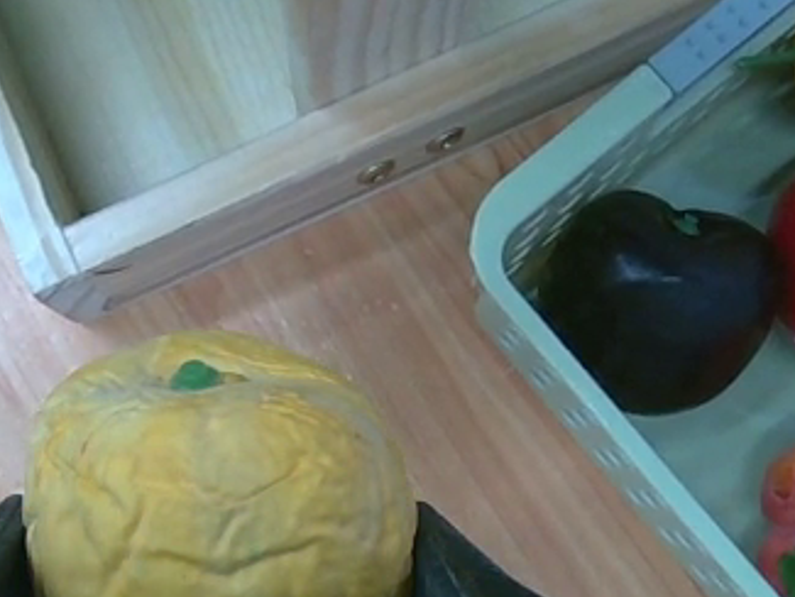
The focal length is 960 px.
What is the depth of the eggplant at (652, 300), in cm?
25.8
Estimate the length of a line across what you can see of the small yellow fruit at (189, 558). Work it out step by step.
Actual span ≈ 5.0 cm
Edges: (40, 592), (415, 509)
Span in pixels = √((415 - 40)² + (592 - 509)²) = 384 px
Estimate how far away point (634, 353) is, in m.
0.254
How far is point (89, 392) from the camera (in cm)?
12.8
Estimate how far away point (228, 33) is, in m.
0.320
